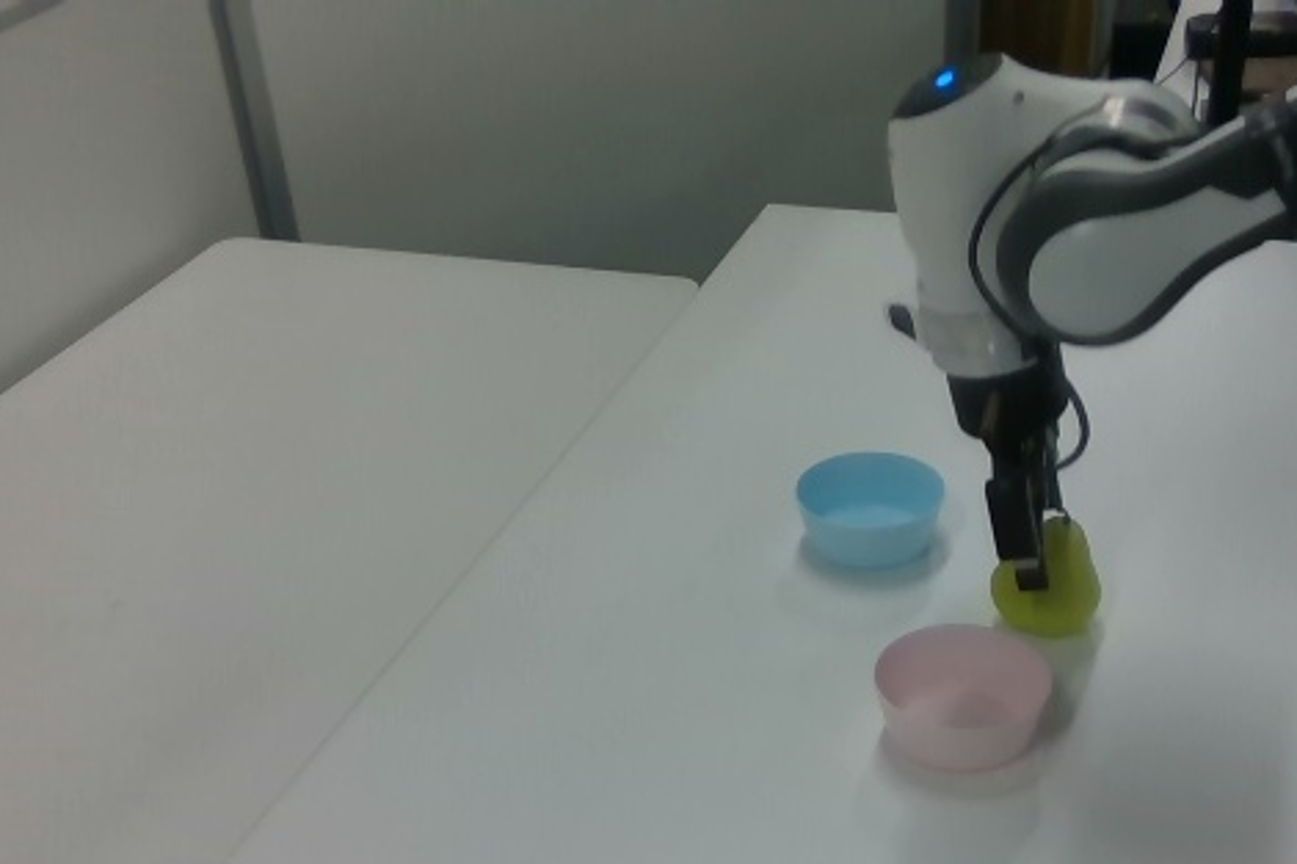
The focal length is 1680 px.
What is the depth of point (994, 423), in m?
1.090
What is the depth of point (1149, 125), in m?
0.941
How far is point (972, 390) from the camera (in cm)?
108.1
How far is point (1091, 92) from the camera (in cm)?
96.6
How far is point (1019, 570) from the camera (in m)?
1.138
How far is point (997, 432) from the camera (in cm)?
109.3
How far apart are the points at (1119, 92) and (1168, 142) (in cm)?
5.0
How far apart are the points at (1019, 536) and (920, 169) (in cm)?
26.0
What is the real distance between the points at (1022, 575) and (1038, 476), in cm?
6.9
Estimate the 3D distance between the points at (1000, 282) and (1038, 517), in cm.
17.2
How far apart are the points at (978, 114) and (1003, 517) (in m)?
0.260
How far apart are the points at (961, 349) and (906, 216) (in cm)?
9.1
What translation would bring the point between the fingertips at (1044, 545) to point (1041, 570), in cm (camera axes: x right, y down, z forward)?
-1.2, 2.0, -4.7
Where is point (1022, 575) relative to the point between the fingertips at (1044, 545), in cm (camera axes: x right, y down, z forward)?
-2.6, 2.4, -4.9
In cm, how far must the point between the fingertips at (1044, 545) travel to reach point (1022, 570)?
6.2
